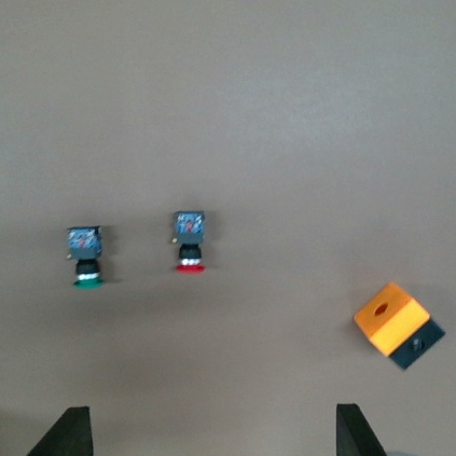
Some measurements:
Should the TCP slide left or right to align with the orange block at pixel (394, 315)?
Right

Teleop check — nudging the hand 60 cm forward, would it still be short of the orange block at pixel (394, 315)? Answer yes or no.
No

